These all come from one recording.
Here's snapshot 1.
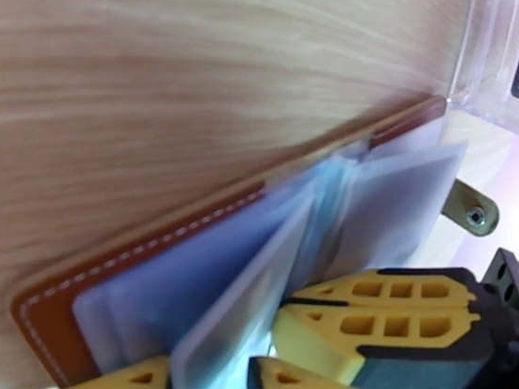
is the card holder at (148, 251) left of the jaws Yes
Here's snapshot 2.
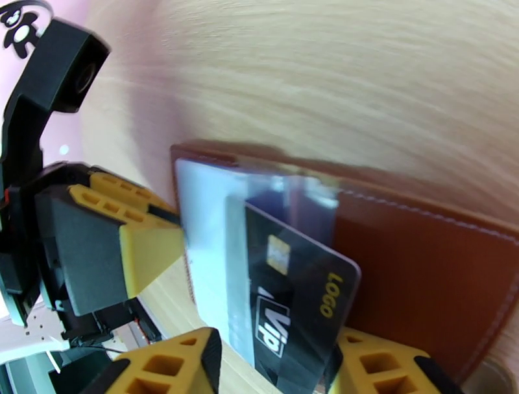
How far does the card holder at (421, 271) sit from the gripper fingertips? The Euclidean distance from the gripper fingertips to the card holder at (421, 271) is 56 mm.
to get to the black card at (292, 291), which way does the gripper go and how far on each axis The TCP reaches the black card at (292, 291) after a tool-frame translation of 5 mm to the right, 24 mm up and 1 mm forward.
